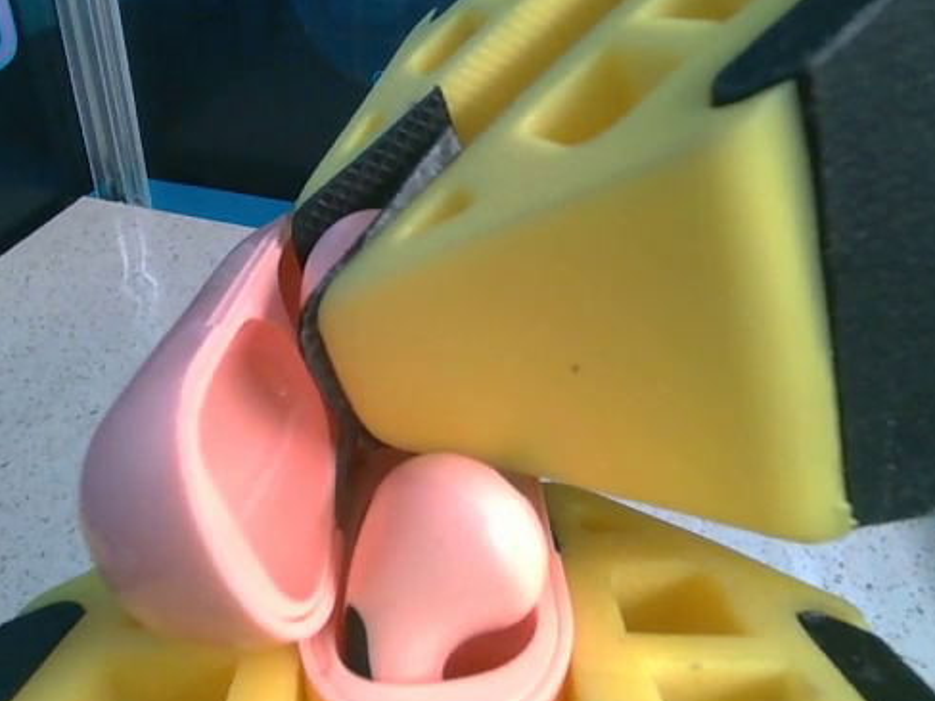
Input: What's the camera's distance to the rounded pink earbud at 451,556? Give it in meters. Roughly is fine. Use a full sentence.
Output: The rounded pink earbud at 451,556 lies at roughly 0.05 m from the camera.
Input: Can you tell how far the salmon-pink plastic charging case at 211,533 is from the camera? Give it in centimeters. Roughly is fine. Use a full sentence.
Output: From the lens, the salmon-pink plastic charging case at 211,533 is about 4 cm away.
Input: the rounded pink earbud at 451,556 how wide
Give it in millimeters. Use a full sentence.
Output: The physical width of the rounded pink earbud at 451,556 comes out to 15 mm.
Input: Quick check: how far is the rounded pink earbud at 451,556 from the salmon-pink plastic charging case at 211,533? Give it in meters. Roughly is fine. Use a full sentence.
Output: The 3D distance between the rounded pink earbud at 451,556 and the salmon-pink plastic charging case at 211,533 comes to 0.02 m.
